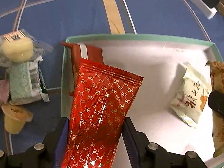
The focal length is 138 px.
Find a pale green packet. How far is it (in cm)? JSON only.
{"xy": [190, 95], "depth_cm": 16.7}
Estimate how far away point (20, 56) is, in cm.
18.0
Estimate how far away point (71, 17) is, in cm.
24.4
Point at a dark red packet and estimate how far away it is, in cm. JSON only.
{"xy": [82, 53], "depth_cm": 17.3}
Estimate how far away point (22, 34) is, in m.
0.189
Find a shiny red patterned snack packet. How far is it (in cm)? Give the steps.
Pixel: (101, 110)
Opposite edges: (70, 116), (120, 133)
Span in the image = sqrt((120 - 70)^2 + (133 - 116)^2) = 53 px
Actual span: about 4.4 cm
Depth = focal length * actual span / span in the image = 138 * 4.4 / 53 = 11.5 cm
